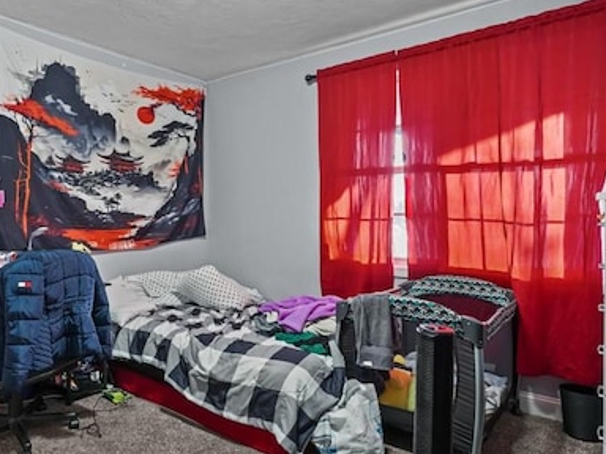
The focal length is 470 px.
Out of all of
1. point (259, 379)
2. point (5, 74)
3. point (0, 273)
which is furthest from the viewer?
point (5, 74)

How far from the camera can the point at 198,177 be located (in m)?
4.43

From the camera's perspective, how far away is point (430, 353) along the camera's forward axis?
192 cm

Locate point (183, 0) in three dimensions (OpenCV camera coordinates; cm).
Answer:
(-74, -139, 279)

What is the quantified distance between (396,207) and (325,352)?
1.26 meters

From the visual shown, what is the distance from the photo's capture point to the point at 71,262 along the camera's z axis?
2263mm

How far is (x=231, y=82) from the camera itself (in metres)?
4.36

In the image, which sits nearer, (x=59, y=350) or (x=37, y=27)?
(x=59, y=350)

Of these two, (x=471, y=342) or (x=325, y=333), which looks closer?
(x=471, y=342)

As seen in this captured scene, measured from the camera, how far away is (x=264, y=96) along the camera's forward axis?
163 inches

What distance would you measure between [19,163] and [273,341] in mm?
2073

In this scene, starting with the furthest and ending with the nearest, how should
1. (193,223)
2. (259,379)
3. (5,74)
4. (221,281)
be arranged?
1. (193,223)
2. (221,281)
3. (5,74)
4. (259,379)

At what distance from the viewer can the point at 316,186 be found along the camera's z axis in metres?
3.89

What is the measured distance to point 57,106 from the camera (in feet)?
10.5

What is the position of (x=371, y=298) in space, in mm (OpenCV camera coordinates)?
(342, 373, 2570)

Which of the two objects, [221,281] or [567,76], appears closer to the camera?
[567,76]

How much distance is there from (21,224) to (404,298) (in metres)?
2.50

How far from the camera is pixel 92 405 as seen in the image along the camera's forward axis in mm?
2790

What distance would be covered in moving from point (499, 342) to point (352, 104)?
1861mm

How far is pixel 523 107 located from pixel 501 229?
2.38 feet

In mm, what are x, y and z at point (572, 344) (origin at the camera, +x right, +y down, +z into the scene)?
(1435, 635, 2851)

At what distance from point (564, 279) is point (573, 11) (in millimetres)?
1478

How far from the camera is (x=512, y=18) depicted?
3.08 m
